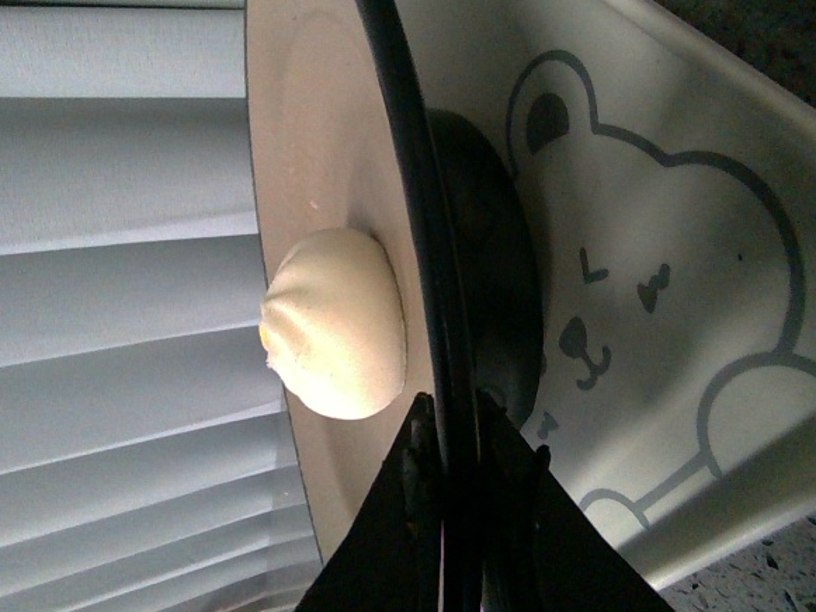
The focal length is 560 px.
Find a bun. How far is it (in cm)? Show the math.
Pixel: (337, 320)
Edge pixels: (320, 232), (343, 419)
Apparent size = sqrt((343 - 320)^2 + (419 - 232)^2) = 188 px
Physical size ≈ 5.5 cm
Distance = focal length * physical size / apparent size = 560 * 5.5 / 188 = 16.4 cm
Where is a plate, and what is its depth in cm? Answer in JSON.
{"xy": [305, 121], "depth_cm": 20.1}
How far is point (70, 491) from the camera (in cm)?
59.5
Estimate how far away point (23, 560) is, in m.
0.663
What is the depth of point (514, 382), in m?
0.143
